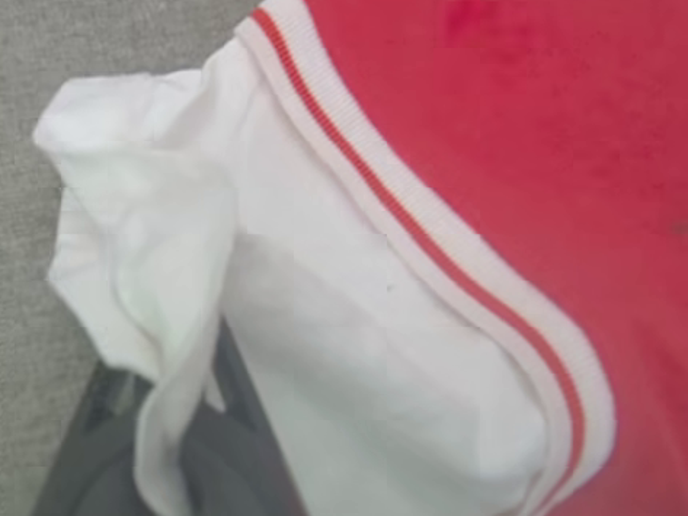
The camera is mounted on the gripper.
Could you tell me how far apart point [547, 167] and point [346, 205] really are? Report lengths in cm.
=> Straight-line distance, point [547, 167] to point [346, 205]: 5 cm.
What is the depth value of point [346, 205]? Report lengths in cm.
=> Seen from the camera, point [346, 205] lies at a depth of 16 cm.
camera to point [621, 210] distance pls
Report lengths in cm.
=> Point [621, 210] lies at roughly 18 cm from the camera.
